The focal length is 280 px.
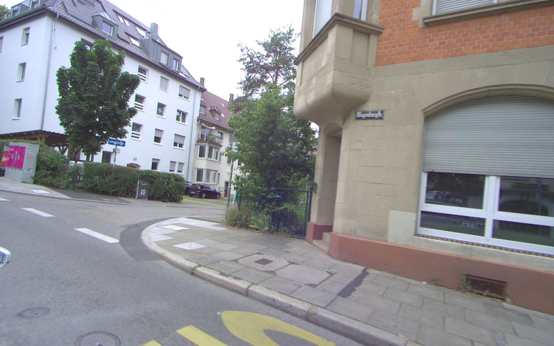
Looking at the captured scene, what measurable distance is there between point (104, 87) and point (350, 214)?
1570 centimetres

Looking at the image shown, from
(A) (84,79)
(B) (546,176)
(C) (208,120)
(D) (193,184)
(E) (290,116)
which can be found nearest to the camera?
(B) (546,176)

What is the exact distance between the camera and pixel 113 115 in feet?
50.7

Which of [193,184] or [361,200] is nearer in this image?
[361,200]

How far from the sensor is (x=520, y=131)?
184 inches

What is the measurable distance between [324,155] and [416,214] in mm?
2627

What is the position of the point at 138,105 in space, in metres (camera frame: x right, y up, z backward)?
(-14.14, 7.30, -28.91)

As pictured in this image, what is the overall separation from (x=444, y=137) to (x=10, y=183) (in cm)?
1708

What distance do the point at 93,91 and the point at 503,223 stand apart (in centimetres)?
1713

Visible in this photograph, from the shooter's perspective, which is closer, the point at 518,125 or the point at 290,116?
the point at 518,125

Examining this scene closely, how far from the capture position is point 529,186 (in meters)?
4.58

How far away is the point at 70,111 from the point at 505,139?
62.2ft

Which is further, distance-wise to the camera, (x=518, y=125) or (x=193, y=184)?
(x=193, y=184)

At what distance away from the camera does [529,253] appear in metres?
4.40

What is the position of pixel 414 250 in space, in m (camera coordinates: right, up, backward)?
(2.42, -1.18, -5.05)

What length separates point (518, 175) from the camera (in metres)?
4.64

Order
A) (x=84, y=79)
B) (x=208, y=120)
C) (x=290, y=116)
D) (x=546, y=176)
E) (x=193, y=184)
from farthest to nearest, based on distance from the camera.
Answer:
(x=208, y=120) → (x=193, y=184) → (x=84, y=79) → (x=290, y=116) → (x=546, y=176)

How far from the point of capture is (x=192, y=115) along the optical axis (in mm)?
34761

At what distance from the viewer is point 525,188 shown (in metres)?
4.61

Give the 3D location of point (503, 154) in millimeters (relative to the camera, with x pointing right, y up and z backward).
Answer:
(3768, 426, -4762)

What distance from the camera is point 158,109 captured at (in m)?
31.1

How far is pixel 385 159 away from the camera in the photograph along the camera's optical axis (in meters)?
5.48

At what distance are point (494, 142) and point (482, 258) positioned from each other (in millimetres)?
1884
